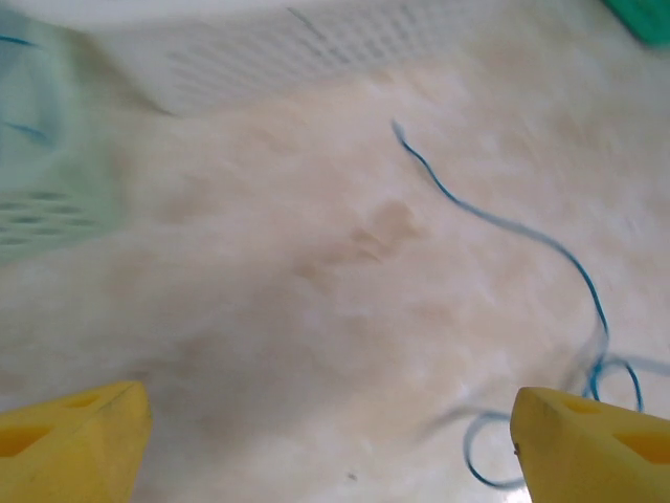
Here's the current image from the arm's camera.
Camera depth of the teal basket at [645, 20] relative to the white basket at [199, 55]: farther.
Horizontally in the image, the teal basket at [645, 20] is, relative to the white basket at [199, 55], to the right.
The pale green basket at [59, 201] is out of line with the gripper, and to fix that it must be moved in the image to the right.
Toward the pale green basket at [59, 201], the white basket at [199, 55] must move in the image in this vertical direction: down.
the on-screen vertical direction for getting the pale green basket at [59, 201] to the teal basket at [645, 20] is up
